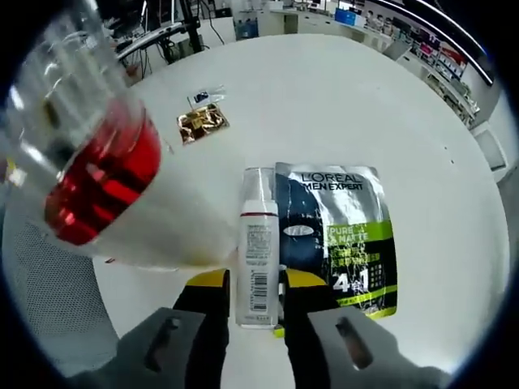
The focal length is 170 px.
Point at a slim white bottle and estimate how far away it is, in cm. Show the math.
Position in the image: (259, 250)
Edge pixels: (237, 247), (279, 248)
Apparent size = √((279 − 237)² + (248 − 247)²) = 42 px
Actual size ≈ 2.8 cm
Distance = focal length × actual size ÷ apparent size = 170 × 2.8 ÷ 42 = 11.3 cm
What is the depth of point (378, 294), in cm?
10.3
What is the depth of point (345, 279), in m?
0.114
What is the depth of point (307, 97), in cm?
22.1
